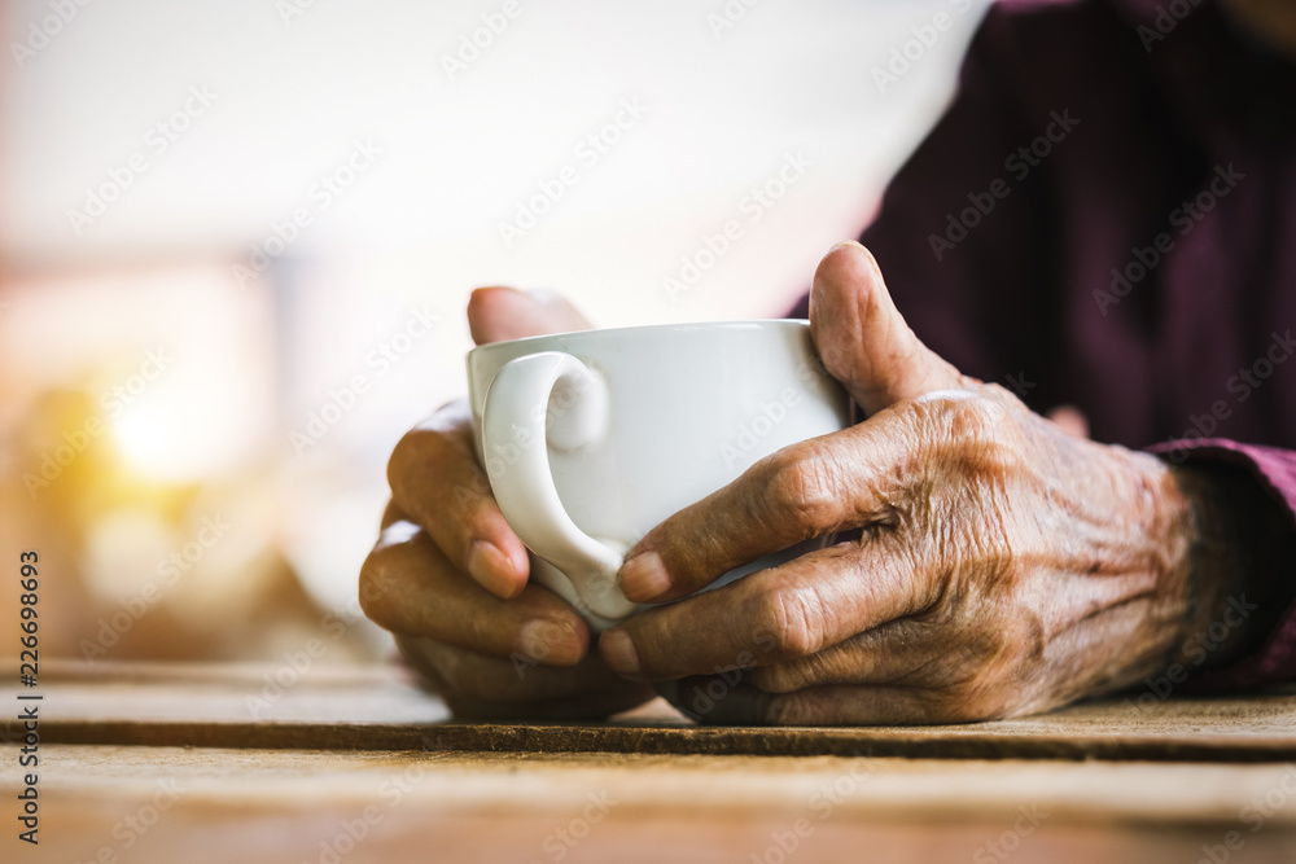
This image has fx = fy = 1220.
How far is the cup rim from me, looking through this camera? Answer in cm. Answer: roughly 30.6 centimeters
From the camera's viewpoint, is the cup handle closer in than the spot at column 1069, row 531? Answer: yes
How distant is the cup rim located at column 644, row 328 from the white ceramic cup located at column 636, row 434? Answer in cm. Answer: roughly 2.7 centimeters
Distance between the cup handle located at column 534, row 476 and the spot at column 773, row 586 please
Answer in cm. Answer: roughly 6.7 centimeters
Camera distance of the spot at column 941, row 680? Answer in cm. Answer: roughly 33.3 centimeters
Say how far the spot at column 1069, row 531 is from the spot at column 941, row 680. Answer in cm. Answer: roughly 6.8 centimeters
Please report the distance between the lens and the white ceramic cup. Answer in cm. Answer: roughly 31.0 centimeters
